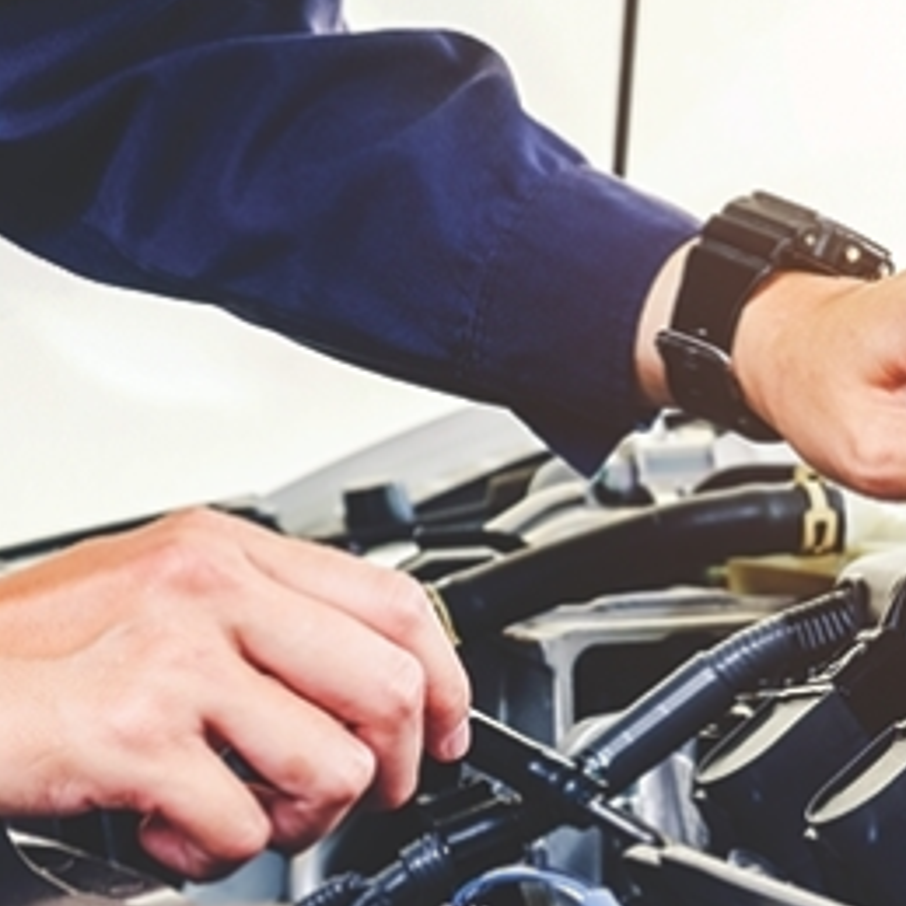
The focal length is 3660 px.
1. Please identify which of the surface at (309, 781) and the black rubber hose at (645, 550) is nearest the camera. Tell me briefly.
Going with the surface at (309, 781).
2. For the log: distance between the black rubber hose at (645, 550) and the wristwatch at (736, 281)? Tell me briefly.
13.0 cm or so.
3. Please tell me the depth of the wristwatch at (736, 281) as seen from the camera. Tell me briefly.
Estimated at 101.5 cm.
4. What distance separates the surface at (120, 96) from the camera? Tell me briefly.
Maybe 105.7 cm.
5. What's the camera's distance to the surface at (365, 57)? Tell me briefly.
It's 104.7 cm away.
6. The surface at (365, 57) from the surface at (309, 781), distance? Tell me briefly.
About 28.6 cm apart.
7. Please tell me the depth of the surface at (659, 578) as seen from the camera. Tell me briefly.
That's 112.9 cm.
